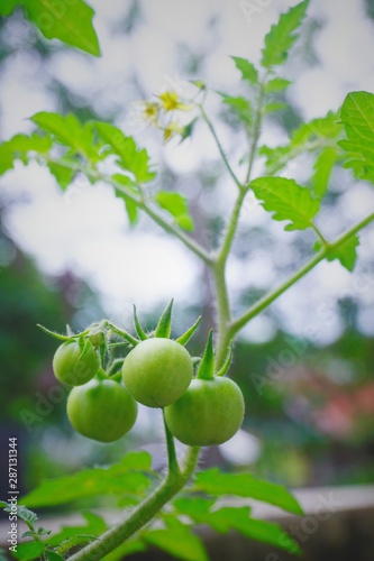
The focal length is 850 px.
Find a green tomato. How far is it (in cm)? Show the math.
Position in the image: (207, 412)
Edge pixels: (171, 432), (240, 393)
Size in the image = sqrt((240 - 171)^2 + (432 - 393)^2) = 79 px
Actual size: about 3.3 cm
Depth = focal length * actual size / size in the image = 850 * 3.3 / 79 = 35.5 cm
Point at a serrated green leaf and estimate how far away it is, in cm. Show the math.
Position in the image: (94, 483)
Edge pixels: (23, 499), (149, 469)
Size in the image = sqrt((149 - 23)^2 + (499 - 469)^2) = 130 px
Actual size: about 6.8 cm
Depth = focal length * actual size / size in the image = 850 * 6.8 / 130 = 44.5 cm
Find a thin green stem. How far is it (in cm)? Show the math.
Position in the image: (140, 204)
Edge pixels: (46, 157), (210, 257)
Size in the image = sqrt((210 - 46)^2 + (257 - 157)^2) = 192 px
Actual size: about 10.5 cm
Depth = focal length * actual size / size in the image = 850 * 10.5 / 192 = 46.5 cm
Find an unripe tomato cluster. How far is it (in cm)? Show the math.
Position in the image: (147, 388)
Edge pixels: (57, 377), (242, 408)
Size in the image = sqrt((242 - 57)^2 + (408 - 377)^2) = 188 px
Actual size: about 7.7 cm
Depth = focal length * actual size / size in the image = 850 * 7.7 / 188 = 34.8 cm
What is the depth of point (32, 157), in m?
0.489
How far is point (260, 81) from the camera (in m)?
0.476
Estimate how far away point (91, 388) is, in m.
0.378
